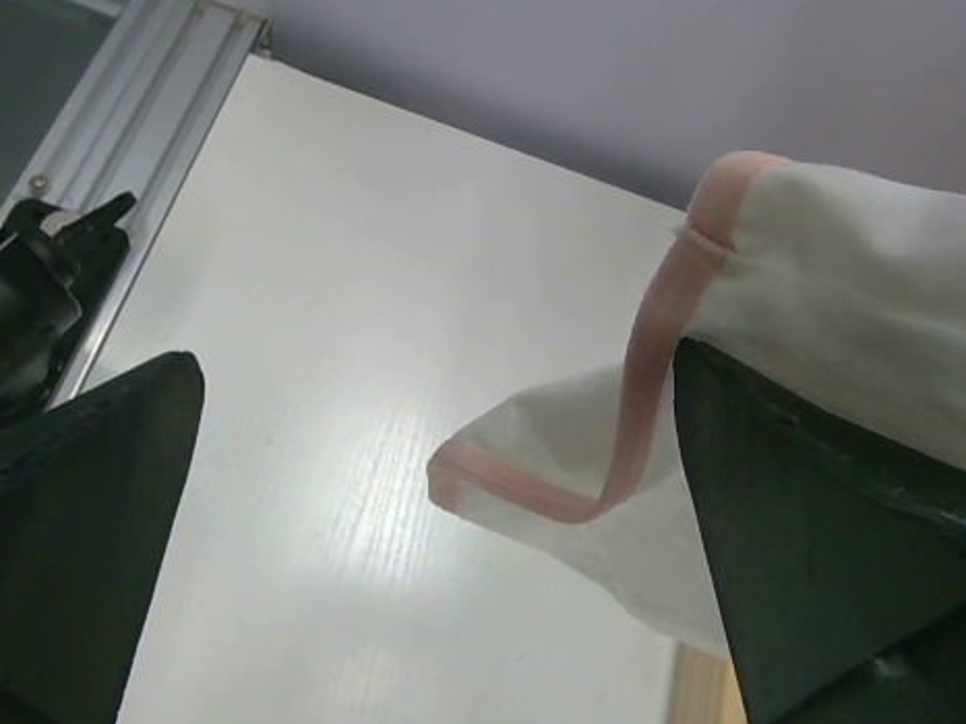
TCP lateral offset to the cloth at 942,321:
6.9 cm to the right
